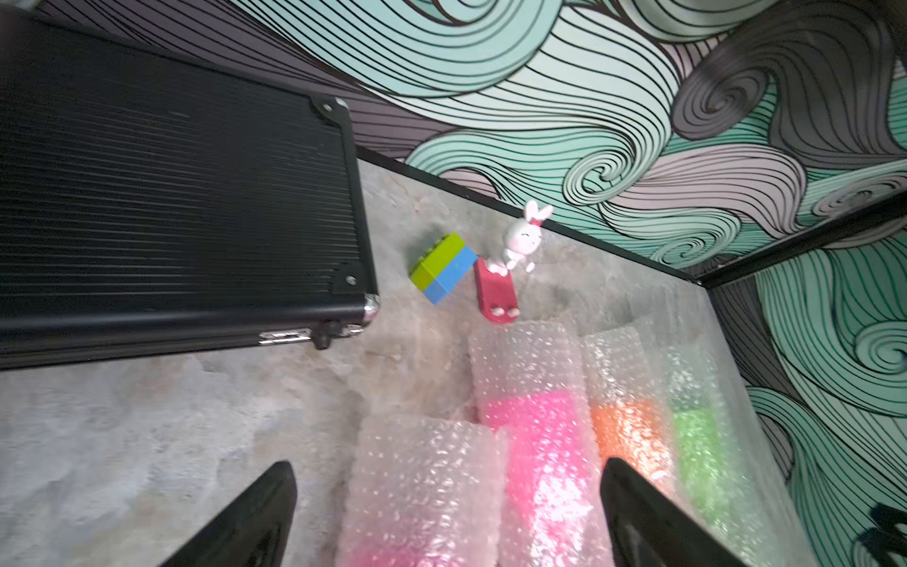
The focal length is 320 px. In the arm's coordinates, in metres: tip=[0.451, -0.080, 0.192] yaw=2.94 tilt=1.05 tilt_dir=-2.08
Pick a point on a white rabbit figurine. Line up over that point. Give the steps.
White rabbit figurine: pixel (524, 233)
Where the gripper would land: (333, 470)
Error right in the picture ≈ 0.145 m
Error up in the picture ≈ 0.205 m
Picture right, in the arm's axes = (cos(yaw), sin(yaw)) = (cos(2.94), sin(2.94)) = (-0.980, 0.200)
Picture up, in the arm's axes = (-sin(yaw), cos(yaw)) = (-0.200, -0.980)
Move = error right × picture right + error up × picture up = 0.145 × (-0.980, 0.200) + 0.205 × (-0.200, -0.980) = (-0.183, -0.172) m
New position = tip + move = (0.451, -0.080) + (-0.183, -0.172) = (0.268, -0.252) m
Length of the move = √((-0.183)² + (-0.172)²) = 0.251 m
Lined up before moving (within 0.02 m)? 0.251 ≥ 0.02, so no
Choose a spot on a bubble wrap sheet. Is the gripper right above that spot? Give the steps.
Bubble wrap sheet: pixel (628, 394)
Where the gripper would land: (333, 470)
Error right in the picture ≈ 0.258 m
Error up in the picture ≈ 0.063 m
Picture right, in the arm's axes = (cos(yaw), sin(yaw)) = (cos(2.94), sin(2.94)) = (-0.980, 0.200)
Picture up, in the arm's axes = (-sin(yaw), cos(yaw)) = (-0.200, -0.980)
Move = error right × picture right + error up × picture up = 0.258 × (-0.980, 0.200) + 0.063 × (-0.200, -0.980) = (-0.265, -0.010) m
New position = tip + move = (0.451, -0.080) + (-0.265, -0.010) = (0.186, -0.090) m
Length of the move = √((-0.265)² + (-0.010)²) = 0.265 m
Lined up (within 0.02 m)? 0.265 ≥ 0.02, so no
